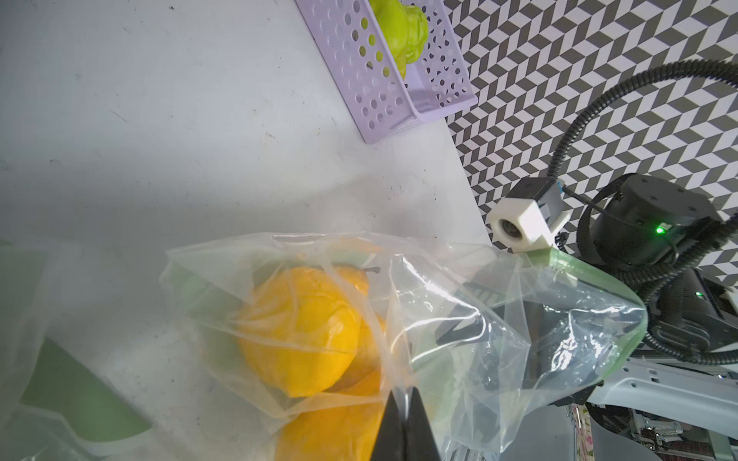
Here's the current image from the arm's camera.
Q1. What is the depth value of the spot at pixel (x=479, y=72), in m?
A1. The camera is 0.516 m from the spot at pixel (x=479, y=72).

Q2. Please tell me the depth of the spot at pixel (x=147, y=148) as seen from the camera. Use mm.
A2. 164 mm.

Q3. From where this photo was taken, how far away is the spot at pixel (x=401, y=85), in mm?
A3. That's 257 mm.

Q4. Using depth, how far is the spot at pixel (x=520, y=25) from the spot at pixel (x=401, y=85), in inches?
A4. ~14.6 in

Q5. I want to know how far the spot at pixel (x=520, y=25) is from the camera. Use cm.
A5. 46.0 cm.

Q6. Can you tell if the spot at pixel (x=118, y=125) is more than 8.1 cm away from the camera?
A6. Yes.

